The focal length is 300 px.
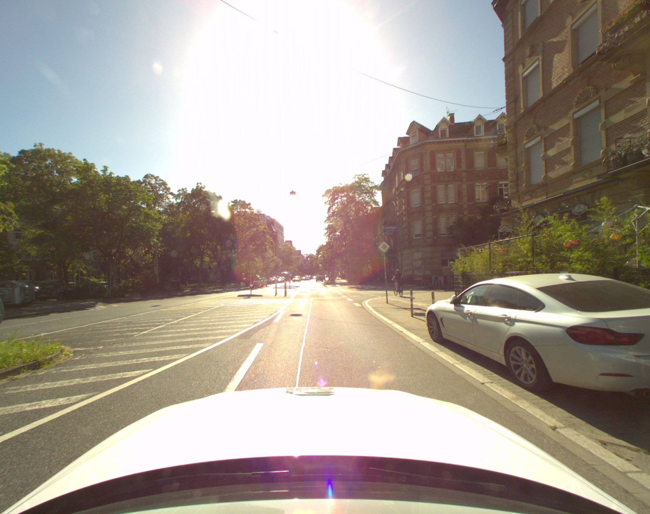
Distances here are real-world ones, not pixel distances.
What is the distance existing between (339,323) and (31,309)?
18.6 m

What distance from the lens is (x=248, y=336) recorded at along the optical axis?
7283 millimetres

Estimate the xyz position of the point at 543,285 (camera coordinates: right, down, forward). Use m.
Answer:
(2.92, 0.39, 4.25)

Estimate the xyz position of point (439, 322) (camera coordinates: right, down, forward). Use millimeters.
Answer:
(2416, 1402, 6541)

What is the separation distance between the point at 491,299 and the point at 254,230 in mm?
44465

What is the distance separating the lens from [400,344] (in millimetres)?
6444

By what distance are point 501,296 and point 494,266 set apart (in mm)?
8881

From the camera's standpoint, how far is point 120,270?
3489 cm

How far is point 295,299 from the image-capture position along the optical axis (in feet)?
59.6

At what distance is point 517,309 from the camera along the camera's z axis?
4.31 m

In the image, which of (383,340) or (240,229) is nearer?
(383,340)

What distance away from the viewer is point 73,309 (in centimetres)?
1695

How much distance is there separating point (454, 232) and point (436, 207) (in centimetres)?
494

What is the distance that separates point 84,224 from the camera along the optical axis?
23.9m

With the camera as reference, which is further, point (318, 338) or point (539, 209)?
point (539, 209)

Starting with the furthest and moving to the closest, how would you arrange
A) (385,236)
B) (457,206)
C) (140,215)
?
(385,236), (457,206), (140,215)

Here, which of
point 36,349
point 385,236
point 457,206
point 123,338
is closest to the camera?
point 36,349

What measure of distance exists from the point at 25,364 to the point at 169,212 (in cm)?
3926

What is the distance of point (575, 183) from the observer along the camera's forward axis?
42.2ft

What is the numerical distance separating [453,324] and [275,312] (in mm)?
7522

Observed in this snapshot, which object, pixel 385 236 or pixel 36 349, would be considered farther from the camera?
pixel 385 236

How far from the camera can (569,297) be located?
150 inches

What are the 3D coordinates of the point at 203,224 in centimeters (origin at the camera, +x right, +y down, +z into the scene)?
(-1667, -433, 4000)
